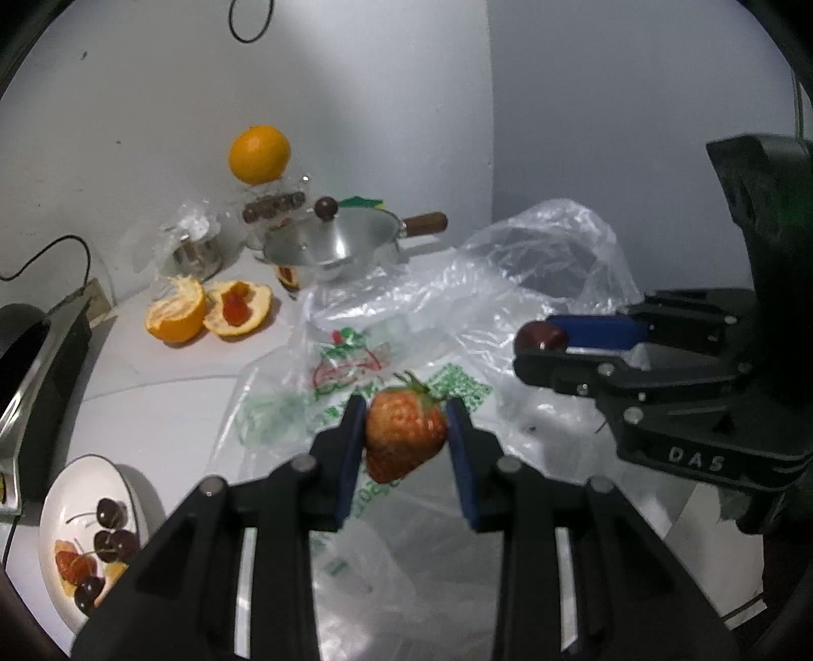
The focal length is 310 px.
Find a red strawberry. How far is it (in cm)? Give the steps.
Position in the image: (405, 418)
Edges: (370, 403), (427, 460)
Size in the image = √((427 - 370)² + (460 - 403)²) = 81 px
Real size ≈ 2.8 cm
Depth = focal length × real size / size in the image = 310 × 2.8 / 81 = 10.7 cm
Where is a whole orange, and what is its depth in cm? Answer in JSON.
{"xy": [260, 152], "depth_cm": 34.5}
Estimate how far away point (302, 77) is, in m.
0.412
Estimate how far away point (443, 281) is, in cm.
23.8
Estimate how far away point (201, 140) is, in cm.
39.0
